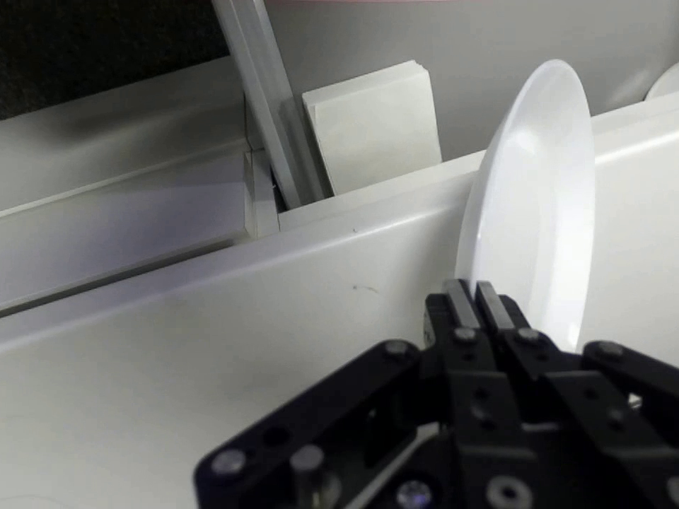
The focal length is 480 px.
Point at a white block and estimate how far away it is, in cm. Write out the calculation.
Pixel: (371, 114)
Edge pixels: (318, 144), (434, 109)
Apparent size = sqrt((434 - 318)^2 + (144 - 109)^2) = 121 px
Actual size ≈ 10.8 cm
Depth = focal length * actual size / apparent size = 480 * 10.8 / 121 = 42.8 cm
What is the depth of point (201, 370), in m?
0.33
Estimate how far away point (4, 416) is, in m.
0.32
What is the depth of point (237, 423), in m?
0.37
